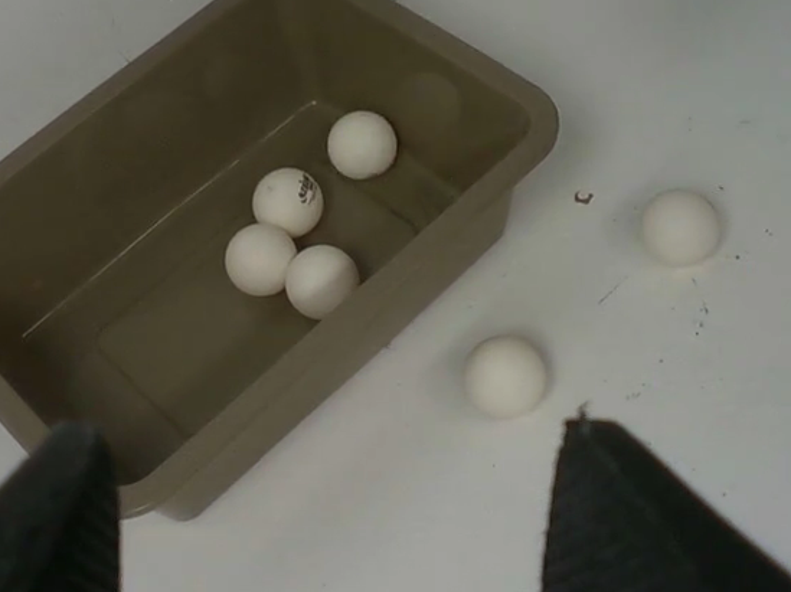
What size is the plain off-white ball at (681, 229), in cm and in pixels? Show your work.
True size ≈ 3.8 cm
Opposite edges: (643, 229), (721, 229)
Size in pixels = 721 - 643 = 78 px
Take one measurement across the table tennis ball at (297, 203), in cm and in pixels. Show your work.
True size ≈ 4.0 cm
Opposite edges: (256, 185), (322, 214)
Size in pixels = √((322 - 256)² + (214 - 185)²) = 72 px
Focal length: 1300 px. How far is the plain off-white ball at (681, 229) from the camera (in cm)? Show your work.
Distance from the camera = focal length × true size / size in pixels = 1300 × 3.8 / 78 = 63.3 cm
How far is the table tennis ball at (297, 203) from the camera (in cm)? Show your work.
Distance from the camera = focal length × true size / size in pixels = 1300 × 4.0 / 72 = 72.2 cm
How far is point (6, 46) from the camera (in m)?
0.674
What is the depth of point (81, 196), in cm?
72.6
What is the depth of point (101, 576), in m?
0.108
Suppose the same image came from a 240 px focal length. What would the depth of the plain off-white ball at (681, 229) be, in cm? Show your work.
Distance from the camera = focal length × true size / size in pixels = 240 × 3.8 / 78 = 11.7 cm
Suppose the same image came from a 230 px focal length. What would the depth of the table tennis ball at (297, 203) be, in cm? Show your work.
Distance from the camera = focal length × true size / size in pixels = 230 × 4.0 / 72 = 12.8 cm
